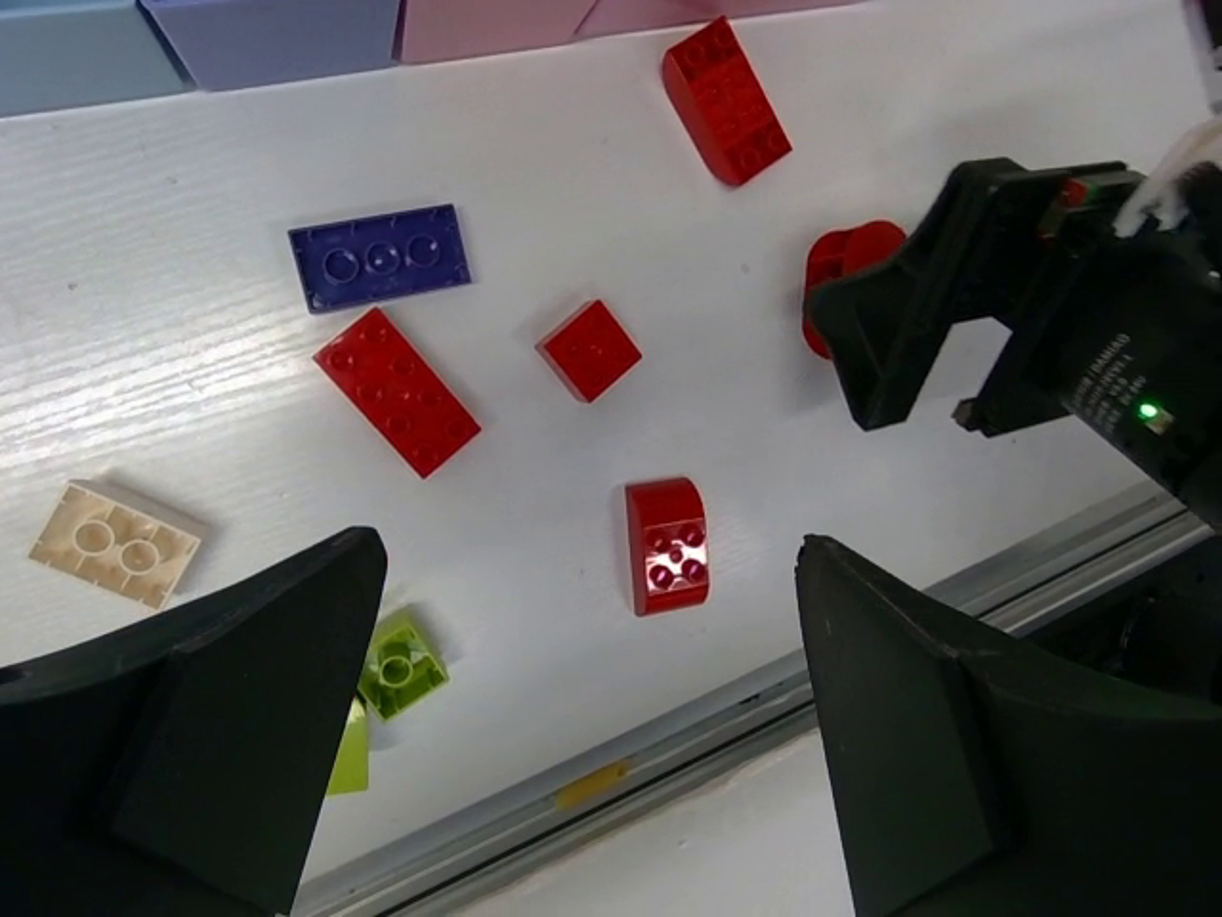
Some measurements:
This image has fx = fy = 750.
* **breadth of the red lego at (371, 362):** 31 mm
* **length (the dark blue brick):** 63 mm
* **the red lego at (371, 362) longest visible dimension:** 63 mm
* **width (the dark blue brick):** 31 mm
